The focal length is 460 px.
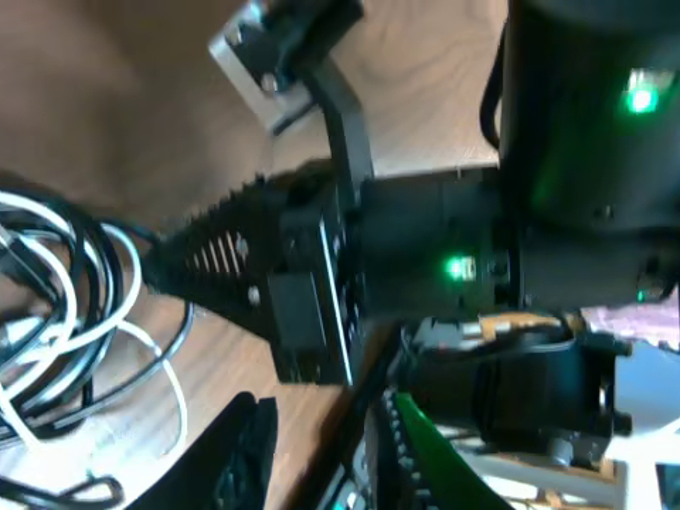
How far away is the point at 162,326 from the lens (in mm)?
233

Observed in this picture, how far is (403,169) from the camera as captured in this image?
45.5 centimetres

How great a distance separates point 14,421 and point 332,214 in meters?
0.14

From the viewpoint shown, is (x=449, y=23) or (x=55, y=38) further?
(x=449, y=23)

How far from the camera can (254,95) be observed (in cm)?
15.2

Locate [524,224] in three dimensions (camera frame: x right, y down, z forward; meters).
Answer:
(0.058, -0.010, 0.146)

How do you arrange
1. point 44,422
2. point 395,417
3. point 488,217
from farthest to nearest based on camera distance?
point 44,422
point 488,217
point 395,417

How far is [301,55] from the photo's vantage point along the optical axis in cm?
14.2

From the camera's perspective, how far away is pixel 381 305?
0.557 feet

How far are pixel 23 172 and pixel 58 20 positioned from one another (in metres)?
0.07

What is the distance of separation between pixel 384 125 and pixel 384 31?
0.10 m

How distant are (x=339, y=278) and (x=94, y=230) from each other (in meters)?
0.12

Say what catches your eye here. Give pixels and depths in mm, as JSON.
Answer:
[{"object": "coil", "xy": [9, 312], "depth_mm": 179}]

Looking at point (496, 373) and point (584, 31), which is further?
point (496, 373)

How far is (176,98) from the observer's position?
249mm

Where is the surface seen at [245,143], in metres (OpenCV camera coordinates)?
(-0.060, -0.070, 0.289)

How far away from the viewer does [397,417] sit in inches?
3.17

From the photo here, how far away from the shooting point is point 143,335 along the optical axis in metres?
0.22
